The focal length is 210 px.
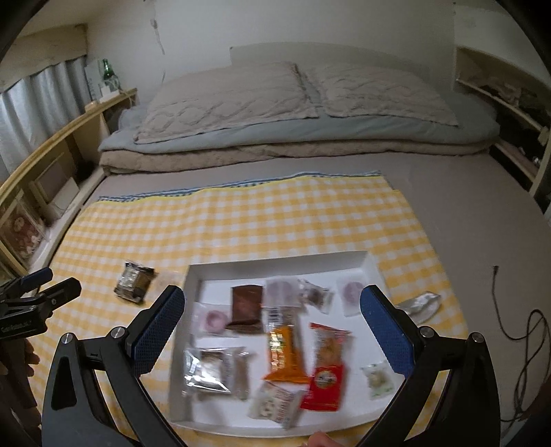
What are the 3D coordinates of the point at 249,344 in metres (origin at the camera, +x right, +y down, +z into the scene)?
(-0.032, 0.177, 0.283)

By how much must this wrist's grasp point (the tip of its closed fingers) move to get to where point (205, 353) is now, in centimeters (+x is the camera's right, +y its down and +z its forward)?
(-9.0, 13.7, 11.3)

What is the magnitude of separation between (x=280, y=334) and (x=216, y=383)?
113mm

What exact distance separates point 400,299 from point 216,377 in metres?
0.31

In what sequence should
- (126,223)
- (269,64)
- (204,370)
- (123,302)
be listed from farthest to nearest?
(269,64)
(126,223)
(123,302)
(204,370)

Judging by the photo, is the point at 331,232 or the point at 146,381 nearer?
the point at 146,381

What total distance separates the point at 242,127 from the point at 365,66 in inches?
26.96

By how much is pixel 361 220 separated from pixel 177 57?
3.771 feet

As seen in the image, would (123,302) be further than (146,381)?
Yes

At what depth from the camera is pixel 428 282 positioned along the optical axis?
0.31 metres

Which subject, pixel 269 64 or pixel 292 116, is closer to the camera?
pixel 292 116

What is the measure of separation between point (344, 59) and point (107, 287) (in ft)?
4.38

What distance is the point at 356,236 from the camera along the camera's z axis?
0.41 metres

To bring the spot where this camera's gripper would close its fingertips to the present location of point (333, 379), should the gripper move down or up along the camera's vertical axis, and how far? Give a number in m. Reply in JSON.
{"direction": "down", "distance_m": 0.160}

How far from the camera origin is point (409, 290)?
0.31m

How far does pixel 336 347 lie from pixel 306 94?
814 millimetres

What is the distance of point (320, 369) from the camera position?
0.22 meters

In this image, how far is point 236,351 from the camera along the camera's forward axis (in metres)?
0.25

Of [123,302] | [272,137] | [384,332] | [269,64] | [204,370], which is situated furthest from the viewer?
[269,64]

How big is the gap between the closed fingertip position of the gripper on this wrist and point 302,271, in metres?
0.24

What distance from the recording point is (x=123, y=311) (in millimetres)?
319

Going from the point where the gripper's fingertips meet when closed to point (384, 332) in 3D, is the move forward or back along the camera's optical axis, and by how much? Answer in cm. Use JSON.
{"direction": "back", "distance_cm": 4.9}

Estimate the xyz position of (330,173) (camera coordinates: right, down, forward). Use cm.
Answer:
(18.0, -16.0, 61.1)

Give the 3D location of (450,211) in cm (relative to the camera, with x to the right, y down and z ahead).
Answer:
(50.6, -4.3, 44.0)

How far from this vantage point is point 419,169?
0.58 m

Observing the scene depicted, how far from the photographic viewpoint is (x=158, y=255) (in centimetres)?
41.8

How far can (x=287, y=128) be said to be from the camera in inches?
25.30
